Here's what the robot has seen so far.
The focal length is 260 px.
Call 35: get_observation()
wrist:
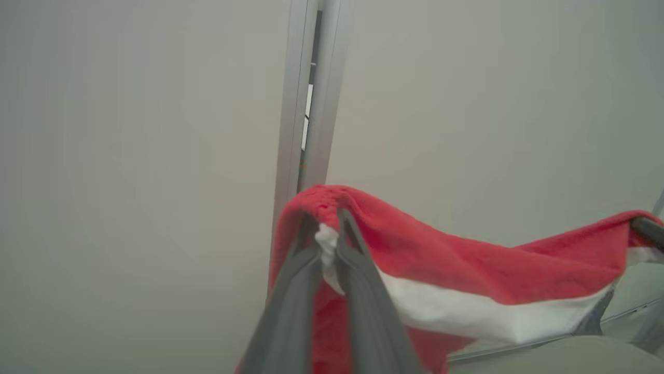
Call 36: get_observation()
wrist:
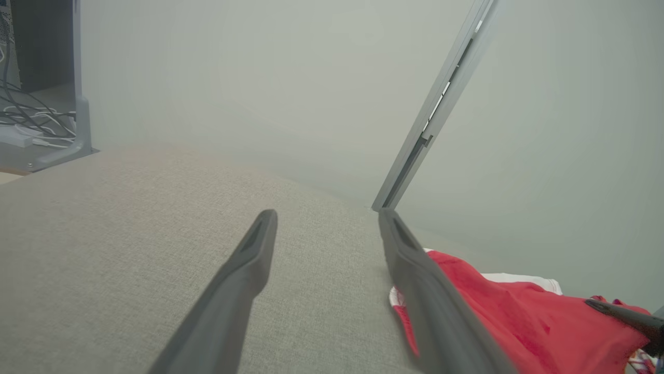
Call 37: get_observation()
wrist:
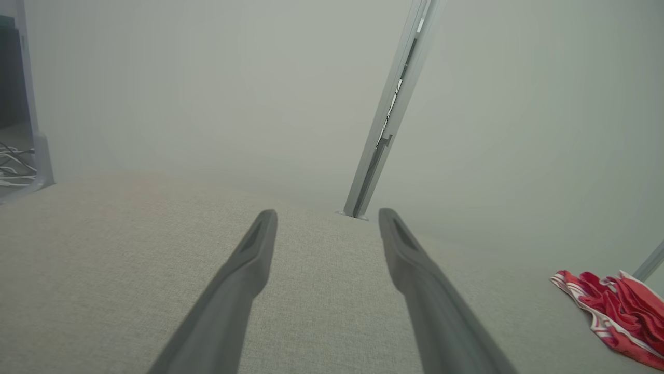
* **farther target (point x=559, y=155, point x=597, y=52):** point x=559, y=155
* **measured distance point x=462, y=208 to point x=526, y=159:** 207mm
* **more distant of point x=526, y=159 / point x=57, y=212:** point x=526, y=159
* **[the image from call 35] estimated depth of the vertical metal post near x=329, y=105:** 297mm
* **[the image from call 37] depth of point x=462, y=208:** 728mm
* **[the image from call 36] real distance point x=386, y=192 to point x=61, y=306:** 650mm
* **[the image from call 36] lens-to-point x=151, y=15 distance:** 564mm
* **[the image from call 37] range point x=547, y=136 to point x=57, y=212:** 961mm
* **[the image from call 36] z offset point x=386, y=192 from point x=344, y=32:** 153mm
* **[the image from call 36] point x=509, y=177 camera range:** 653mm
